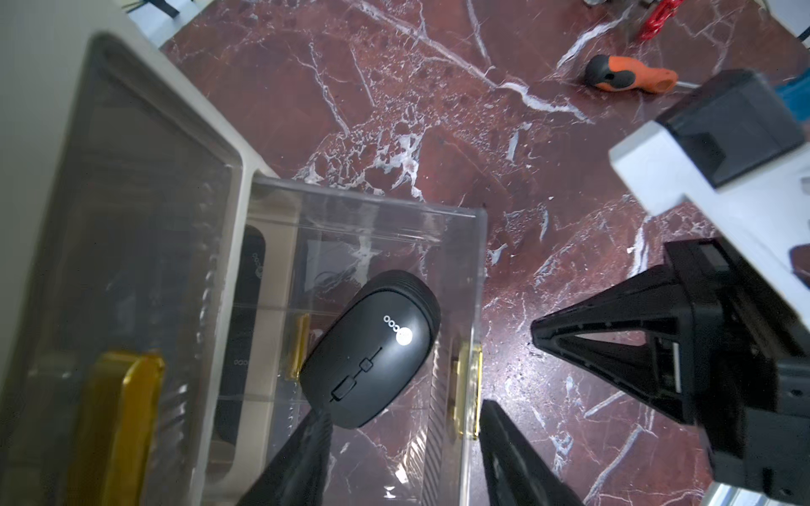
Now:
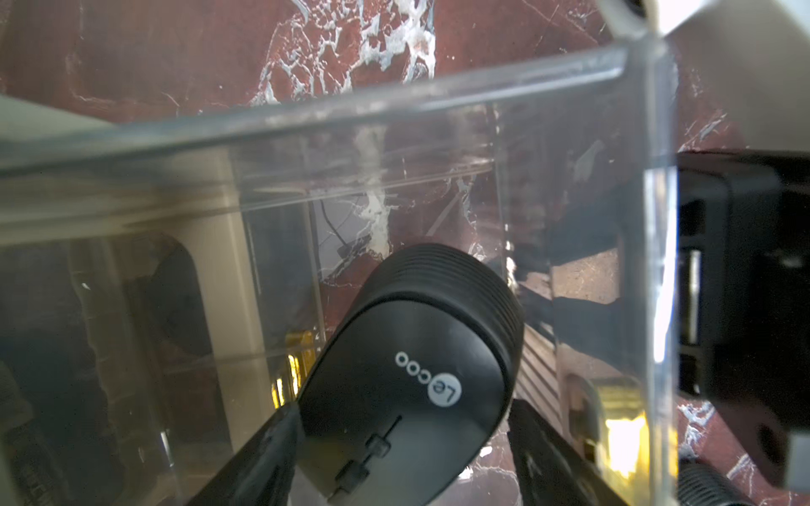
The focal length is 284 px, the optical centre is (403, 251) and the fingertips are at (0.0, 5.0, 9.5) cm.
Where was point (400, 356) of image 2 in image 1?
[386, 317]
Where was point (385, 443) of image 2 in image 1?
[370, 363]
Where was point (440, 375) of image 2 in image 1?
[403, 328]
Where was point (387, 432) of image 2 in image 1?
[372, 357]
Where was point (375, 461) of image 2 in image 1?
[362, 374]
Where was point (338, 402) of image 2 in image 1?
[346, 340]
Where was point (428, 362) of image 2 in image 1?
[399, 322]
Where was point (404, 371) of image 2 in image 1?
[387, 324]
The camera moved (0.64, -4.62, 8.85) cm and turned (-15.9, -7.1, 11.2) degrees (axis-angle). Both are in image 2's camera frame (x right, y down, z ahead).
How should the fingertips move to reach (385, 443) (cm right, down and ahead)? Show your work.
In image 1: (370, 363)
Lens distortion: small
With the camera's turn undone = (370, 363) rotated by (15.9, 7.1, -11.2) degrees = (420, 280)
Shift in y = 280 - 443 = -163 px
Pixels from centre = 280 - 251 = 29 px
Depth = (focal length * move down - pixels from centre * move ahead) / shift = (284 * (-4.62) - 29 * 8.85) / (-163) = (-1312.08 - 256.65) / (-163) = -1568.73 / (-163) = 9.6 cm
Right of the camera: about -0.6 cm
Down from the camera: about 6.1 cm
From the fingertips = (right, down, depth) - fingertips = (-0.6, 6.1, 9.6) - (0.0, 5.0, 9.5) = (-0.6, 1.1, 0.1) cm
Between the fingers? yes
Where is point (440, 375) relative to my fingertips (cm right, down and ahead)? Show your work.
In image 1: (403, 328)
Lens distortion: small
With the camera's turn undone = (403, 328) rotated by (15.9, 7.1, -11.2) degrees = (445, 243)
Shift in y = 243 - 375 = -132 px
Pixels from centre = 243 - 251 = -8 px
Depth = (focal length * move down - pixels from centre * move ahead) / shift = (284 * (-4.62) - (-8) * 8.85) / (-132) = (-1312.08 - (-70.8)) / (-132) = -1241.28 / (-132) = 9.4 cm
Right of the camera: about 1.2 cm
Down from the camera: about 3.8 cm
From the fingertips = (right, down, depth) - fingertips = (1.2, 3.8, 9.4) - (0.0, 5.0, 9.5) = (1.2, -1.2, -0.1) cm
Between the fingers? maybe
